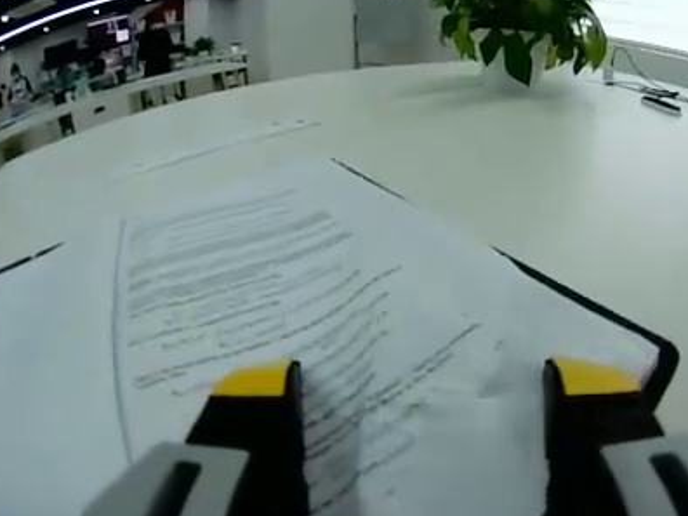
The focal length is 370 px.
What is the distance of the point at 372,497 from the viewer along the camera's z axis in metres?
0.087

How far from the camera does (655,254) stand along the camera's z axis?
16.0 cm

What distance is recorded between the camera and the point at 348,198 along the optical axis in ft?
0.810

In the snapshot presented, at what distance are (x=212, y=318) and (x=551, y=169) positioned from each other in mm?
288

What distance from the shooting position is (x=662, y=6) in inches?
41.88

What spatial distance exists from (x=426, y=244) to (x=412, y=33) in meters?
3.203

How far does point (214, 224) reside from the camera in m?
0.232

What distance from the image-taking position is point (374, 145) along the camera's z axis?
36.9cm

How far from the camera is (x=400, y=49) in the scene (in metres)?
2.896

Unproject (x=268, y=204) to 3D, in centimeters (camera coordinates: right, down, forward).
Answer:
(-5.3, -3.6, 25.0)

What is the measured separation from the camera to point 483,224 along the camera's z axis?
8.51 inches

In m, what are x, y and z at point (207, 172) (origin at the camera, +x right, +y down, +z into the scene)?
(-0.141, -0.080, 0.347)

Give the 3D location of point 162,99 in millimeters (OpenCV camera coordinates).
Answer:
(-2350, -1788, 3833)

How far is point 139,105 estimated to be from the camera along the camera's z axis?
2.444 m

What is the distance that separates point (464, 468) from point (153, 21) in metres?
7.646

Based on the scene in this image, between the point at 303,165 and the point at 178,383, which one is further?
the point at 303,165

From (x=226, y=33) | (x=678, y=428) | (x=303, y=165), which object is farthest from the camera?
(x=226, y=33)

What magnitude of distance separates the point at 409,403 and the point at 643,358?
89mm

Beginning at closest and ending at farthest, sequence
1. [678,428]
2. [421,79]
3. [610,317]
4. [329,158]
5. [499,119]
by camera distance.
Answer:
[678,428] < [610,317] < [329,158] < [499,119] < [421,79]

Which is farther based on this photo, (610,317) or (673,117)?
(673,117)

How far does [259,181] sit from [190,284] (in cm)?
13.3

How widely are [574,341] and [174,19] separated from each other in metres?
7.574

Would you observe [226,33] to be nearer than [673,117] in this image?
No
